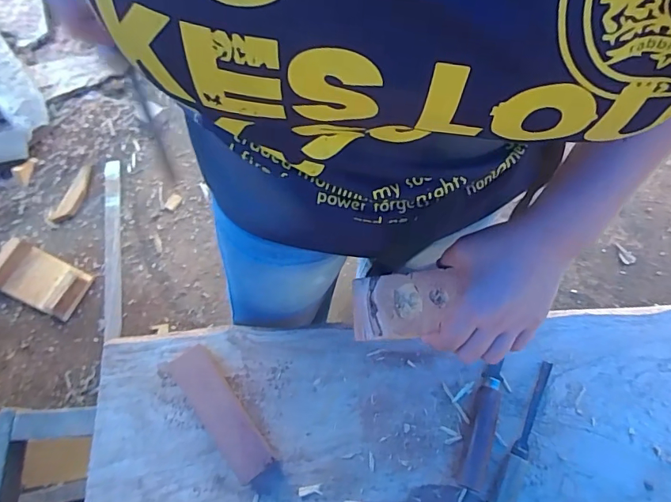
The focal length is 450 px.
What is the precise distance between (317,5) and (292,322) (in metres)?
0.60

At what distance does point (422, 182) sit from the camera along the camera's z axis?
0.30m

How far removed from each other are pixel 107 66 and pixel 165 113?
12.86 inches

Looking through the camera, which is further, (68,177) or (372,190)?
(68,177)

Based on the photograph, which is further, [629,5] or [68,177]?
[68,177]

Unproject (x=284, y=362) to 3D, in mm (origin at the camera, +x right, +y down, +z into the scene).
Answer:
(-70, 155, 625)

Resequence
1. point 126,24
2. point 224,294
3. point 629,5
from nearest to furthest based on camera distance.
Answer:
point 629,5
point 126,24
point 224,294

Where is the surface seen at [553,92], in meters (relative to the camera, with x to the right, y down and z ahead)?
(0.079, -0.057, 0.166)

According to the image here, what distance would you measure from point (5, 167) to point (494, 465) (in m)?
1.74

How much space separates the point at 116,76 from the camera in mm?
1676

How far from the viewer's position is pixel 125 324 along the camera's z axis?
134.2 centimetres

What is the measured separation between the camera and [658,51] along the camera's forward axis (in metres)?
0.15

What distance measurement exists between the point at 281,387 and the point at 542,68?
0.54m

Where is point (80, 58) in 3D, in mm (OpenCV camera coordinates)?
(-933, -700, 1714)

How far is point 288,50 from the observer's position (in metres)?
0.16

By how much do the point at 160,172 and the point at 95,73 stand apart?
501 mm

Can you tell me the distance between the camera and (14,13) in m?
1.77

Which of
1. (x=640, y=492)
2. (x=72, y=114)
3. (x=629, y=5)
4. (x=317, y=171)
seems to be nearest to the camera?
(x=629, y=5)

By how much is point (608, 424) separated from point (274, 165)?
564 millimetres

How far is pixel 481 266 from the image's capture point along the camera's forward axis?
370mm

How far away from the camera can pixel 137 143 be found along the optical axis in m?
1.59

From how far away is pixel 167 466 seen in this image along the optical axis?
0.59 meters

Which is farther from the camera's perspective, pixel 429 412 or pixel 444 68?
pixel 429 412
